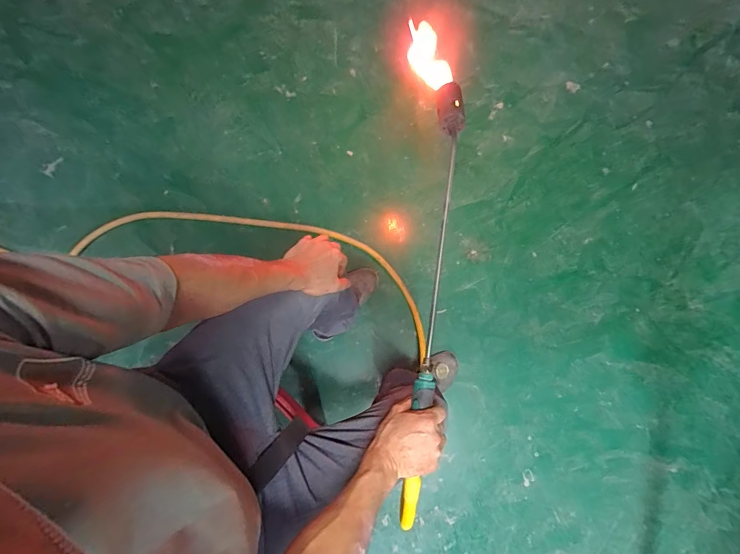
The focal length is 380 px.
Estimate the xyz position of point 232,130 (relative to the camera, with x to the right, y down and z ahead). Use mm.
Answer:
(-448, -477, 1252)

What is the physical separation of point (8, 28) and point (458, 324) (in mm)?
1848

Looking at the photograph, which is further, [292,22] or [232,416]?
[292,22]

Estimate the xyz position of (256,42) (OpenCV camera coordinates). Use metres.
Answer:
(-0.402, -0.833, 1.365)

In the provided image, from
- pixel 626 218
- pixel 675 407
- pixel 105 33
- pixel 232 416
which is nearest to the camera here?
pixel 232 416

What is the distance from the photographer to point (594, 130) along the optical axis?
1280 mm

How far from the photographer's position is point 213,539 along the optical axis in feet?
1.047

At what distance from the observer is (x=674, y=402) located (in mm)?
1076

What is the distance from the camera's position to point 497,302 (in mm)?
1139

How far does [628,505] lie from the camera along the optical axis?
1.010 m

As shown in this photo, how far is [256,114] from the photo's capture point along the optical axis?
127.4cm

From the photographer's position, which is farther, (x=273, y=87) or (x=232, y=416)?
(x=273, y=87)

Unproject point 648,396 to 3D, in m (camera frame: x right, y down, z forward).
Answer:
(0.782, 0.336, 1.081)

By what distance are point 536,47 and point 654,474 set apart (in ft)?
4.574

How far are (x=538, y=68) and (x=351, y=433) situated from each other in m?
1.365

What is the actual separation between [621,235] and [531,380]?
0.534 metres

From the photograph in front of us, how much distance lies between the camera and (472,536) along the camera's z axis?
0.992 meters

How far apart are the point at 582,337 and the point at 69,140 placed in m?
1.730

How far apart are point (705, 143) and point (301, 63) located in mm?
1379

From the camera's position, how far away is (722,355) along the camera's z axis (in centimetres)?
110.2

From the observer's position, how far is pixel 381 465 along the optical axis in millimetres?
500

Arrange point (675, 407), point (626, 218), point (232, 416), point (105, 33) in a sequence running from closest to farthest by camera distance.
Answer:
1. point (232, 416)
2. point (675, 407)
3. point (626, 218)
4. point (105, 33)

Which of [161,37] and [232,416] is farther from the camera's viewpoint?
[161,37]
